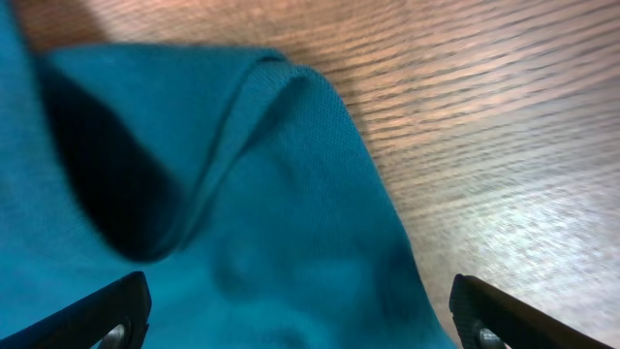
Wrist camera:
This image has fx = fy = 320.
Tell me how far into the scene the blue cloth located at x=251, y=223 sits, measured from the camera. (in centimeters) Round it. 12 centimeters
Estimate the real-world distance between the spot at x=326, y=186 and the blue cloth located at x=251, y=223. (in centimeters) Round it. 3 centimeters
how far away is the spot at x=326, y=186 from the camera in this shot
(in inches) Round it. 5 inches
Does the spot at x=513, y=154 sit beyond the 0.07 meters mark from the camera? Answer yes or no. Yes
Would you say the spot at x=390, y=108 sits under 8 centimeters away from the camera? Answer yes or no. No
